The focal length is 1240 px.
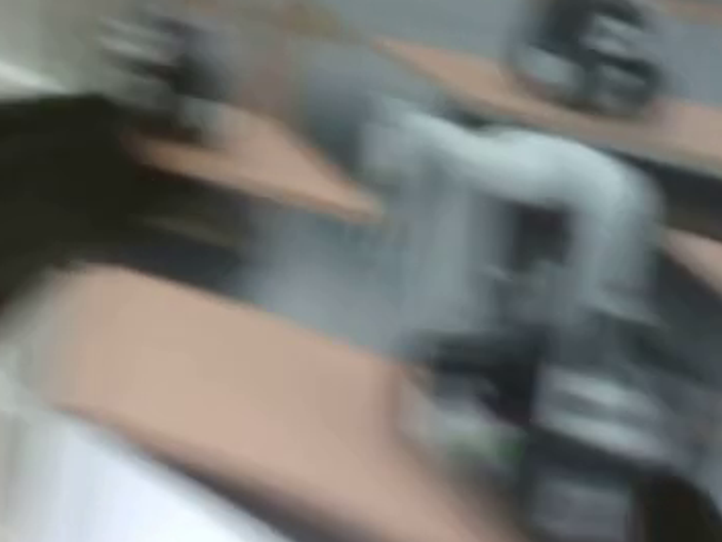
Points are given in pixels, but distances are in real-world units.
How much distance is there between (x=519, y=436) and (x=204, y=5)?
10.1cm

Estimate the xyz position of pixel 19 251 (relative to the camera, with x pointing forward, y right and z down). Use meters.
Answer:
(0.230, -0.062, -0.004)

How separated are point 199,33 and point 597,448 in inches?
4.26

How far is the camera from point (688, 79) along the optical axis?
7.12 inches

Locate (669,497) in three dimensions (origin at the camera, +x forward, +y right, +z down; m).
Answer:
(0.111, 0.027, 0.020)

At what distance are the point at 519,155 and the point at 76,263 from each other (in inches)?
3.67

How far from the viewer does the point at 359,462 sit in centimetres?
22.7

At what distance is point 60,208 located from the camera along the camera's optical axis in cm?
23.2

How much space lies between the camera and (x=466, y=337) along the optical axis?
8.24 inches

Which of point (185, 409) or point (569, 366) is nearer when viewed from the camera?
point (569, 366)

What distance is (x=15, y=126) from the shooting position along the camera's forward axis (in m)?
0.224

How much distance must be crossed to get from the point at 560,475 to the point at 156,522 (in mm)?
98

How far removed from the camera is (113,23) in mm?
283

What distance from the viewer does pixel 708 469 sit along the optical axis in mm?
186

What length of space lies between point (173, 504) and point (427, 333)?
0.250 ft

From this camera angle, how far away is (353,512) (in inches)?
9.02

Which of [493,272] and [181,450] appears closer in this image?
[493,272]

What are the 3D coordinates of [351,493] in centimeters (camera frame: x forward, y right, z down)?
(22.9, -0.2, 4.1)

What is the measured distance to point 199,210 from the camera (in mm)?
244

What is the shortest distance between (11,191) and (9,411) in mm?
115
